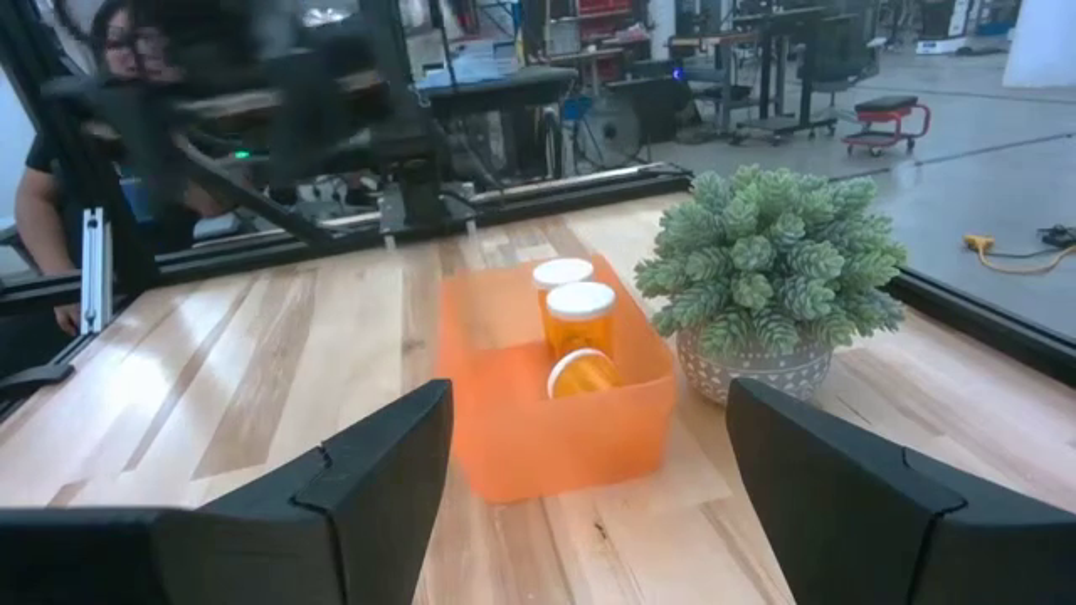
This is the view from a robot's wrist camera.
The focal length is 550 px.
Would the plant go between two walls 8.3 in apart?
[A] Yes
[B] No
A
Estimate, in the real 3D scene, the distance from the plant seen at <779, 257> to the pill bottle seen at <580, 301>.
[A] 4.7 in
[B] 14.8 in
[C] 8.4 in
A
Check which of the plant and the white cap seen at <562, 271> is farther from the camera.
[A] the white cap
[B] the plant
A
